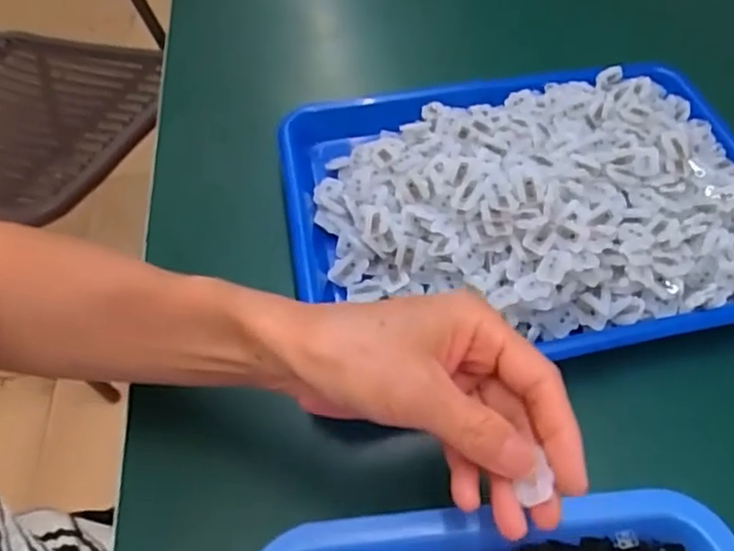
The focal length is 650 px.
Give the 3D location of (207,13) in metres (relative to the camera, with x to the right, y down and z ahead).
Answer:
(-0.401, -0.670, 1.643)

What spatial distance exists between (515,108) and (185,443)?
0.307 m

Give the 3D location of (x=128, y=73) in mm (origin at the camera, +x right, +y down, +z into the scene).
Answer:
(-396, -344, 1115)

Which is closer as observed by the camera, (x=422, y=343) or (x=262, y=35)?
(x=422, y=343)

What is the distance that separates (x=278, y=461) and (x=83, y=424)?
0.891m

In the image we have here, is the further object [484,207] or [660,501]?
[484,207]

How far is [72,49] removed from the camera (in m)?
1.181

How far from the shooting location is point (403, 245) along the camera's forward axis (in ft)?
1.304

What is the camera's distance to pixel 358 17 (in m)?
1.585

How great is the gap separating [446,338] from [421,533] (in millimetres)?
97

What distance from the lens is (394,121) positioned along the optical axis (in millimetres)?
495

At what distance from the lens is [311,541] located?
1.003ft

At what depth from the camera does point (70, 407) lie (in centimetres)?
115.7

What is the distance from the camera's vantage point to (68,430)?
1.152 m

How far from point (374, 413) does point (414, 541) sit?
0.261 feet

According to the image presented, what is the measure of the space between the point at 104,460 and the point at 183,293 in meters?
0.961

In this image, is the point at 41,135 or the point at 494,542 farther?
the point at 41,135

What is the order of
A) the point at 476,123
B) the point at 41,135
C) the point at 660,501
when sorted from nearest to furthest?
the point at 660,501
the point at 476,123
the point at 41,135

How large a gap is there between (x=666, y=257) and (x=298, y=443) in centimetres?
24.2

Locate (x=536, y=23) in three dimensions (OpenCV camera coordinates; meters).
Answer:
(0.362, -0.537, 1.300)

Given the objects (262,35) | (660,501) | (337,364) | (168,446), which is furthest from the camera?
(262,35)

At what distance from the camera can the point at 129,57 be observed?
44.64 inches

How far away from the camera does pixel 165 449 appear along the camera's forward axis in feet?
1.222
